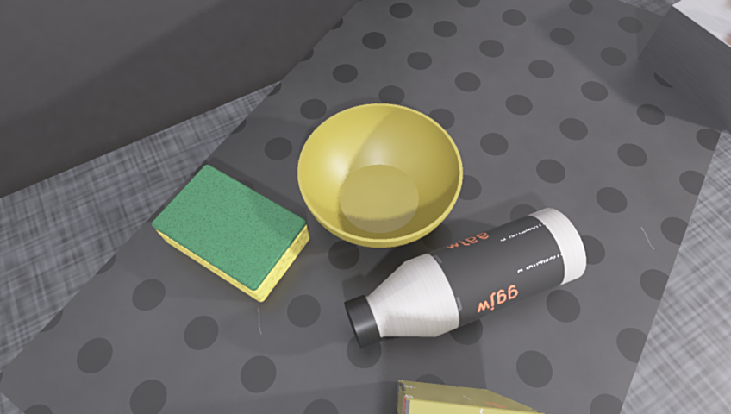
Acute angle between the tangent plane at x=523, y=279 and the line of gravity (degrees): 47
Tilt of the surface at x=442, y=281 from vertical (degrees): 85
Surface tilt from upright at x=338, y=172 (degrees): 47
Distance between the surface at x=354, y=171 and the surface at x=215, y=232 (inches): 4.5
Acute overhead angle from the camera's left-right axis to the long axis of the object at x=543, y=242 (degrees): 22
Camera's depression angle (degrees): 61
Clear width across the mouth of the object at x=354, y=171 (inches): 4.3
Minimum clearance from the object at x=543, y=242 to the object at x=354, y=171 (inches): 0.4
